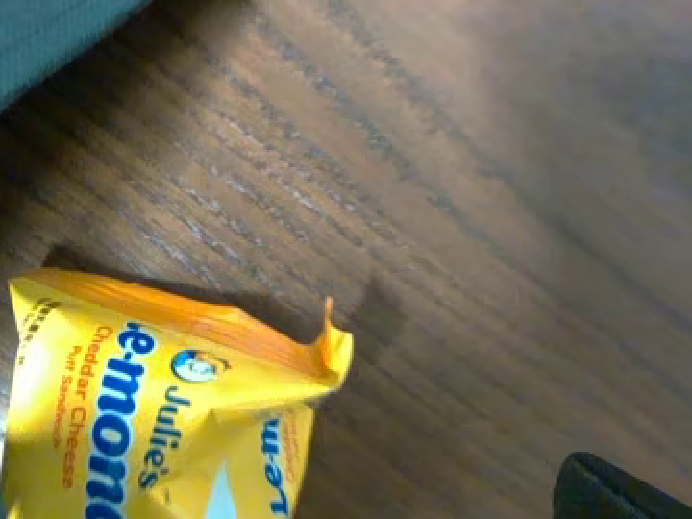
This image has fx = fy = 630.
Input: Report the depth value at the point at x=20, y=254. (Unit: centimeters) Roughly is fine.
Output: 12 centimeters
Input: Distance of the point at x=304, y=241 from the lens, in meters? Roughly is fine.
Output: 0.13 meters
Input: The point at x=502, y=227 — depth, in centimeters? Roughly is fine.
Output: 13 centimeters
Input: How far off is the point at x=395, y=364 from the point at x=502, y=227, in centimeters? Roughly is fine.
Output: 4 centimeters
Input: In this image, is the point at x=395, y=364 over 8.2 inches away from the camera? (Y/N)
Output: N
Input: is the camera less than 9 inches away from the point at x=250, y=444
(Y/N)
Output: Y
